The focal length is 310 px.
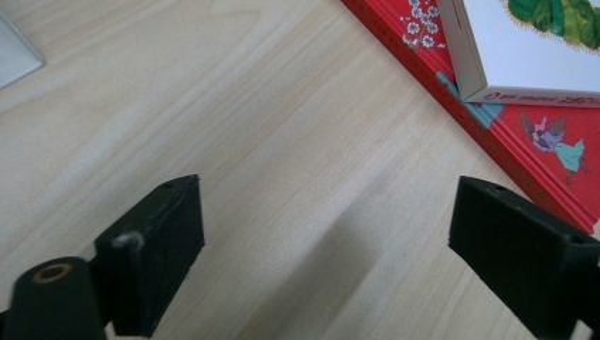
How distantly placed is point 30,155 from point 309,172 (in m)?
0.10

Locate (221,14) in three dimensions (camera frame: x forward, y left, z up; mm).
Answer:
(143, 36, 72)

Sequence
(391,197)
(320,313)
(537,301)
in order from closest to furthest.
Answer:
1. (537,301)
2. (320,313)
3. (391,197)

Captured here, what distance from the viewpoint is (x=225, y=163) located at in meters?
0.12

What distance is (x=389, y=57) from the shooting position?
16.0 cm

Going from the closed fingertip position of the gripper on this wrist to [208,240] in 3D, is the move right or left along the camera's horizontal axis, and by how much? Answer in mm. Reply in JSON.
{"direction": "left", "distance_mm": 44}

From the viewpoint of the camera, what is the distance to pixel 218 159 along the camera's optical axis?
123 millimetres

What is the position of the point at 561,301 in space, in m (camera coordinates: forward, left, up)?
(0.062, -0.053, -0.027)

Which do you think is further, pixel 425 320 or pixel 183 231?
pixel 425 320

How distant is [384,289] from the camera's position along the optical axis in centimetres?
12.4

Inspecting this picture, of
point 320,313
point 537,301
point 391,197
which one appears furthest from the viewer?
point 391,197

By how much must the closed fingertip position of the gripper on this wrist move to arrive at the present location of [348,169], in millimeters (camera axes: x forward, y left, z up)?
(23, -11, 7)

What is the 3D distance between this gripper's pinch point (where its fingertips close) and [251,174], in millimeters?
33

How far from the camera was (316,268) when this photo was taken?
0.393 ft

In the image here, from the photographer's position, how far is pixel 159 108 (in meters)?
0.12

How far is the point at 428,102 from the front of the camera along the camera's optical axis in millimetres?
157

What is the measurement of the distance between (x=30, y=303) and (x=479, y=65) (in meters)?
0.17

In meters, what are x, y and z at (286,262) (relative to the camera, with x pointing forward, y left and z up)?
(0.118, 0.005, -0.036)

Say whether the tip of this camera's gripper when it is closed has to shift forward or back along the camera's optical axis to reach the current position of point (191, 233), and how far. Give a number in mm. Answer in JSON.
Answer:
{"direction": "back", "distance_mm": 31}

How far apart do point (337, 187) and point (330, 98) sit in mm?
43

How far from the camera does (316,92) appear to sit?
5.63 inches

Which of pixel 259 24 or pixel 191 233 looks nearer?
pixel 191 233

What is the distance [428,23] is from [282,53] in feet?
0.26

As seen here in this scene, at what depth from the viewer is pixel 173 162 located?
0.12 meters

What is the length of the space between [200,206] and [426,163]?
0.11m

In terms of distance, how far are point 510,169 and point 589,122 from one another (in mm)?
60

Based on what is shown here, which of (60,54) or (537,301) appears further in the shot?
(60,54)
